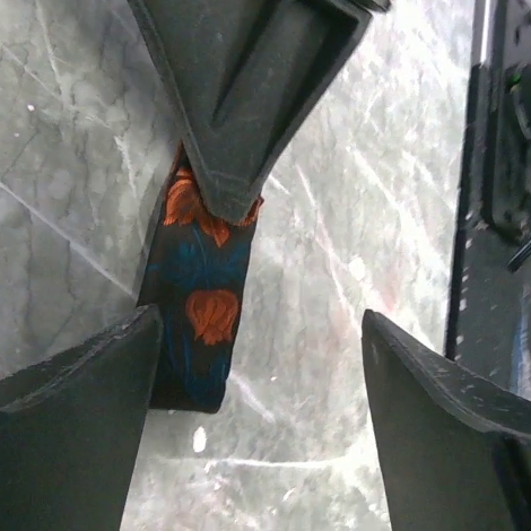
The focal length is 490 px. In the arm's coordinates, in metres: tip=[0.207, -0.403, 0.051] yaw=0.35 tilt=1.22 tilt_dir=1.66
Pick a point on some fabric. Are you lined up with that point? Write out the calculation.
Fabric: pixel (196, 266)
Going straight down, the gripper lands at: (225, 326)
Error right in the picture ≈ -0.012 m
Error up in the picture ≈ 0.019 m
Picture right, in the arm's axes = (cos(yaw), sin(yaw)) = (cos(0.35), sin(0.35)) = (0.939, 0.343)
Picture up, in the arm's axes = (-sin(yaw), cos(yaw)) = (-0.343, 0.939)
Move = error right × picture right + error up × picture up = -0.012 × (0.939, 0.343) + 0.019 × (-0.343, 0.939) = (-0.018, 0.014) m
Target = tip + move = (0.207, -0.403) + (-0.018, 0.014) = (0.189, -0.389) m
Distance to move = √((-0.018)² + 0.014²) = 0.023 m
Lined up (within 0.02 m)? 0.023 ≥ 0.02, so no
